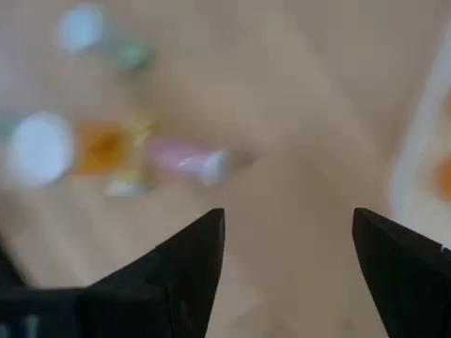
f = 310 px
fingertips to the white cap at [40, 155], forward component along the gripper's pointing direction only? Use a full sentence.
The approach-axis offset between the TCP and the white cap at [40, 155] is 9.2 centimeters.

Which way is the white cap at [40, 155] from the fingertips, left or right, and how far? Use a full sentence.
Centering the tool tip on the white cap at [40, 155] calls for a sideways translation of 15.9 centimeters left.

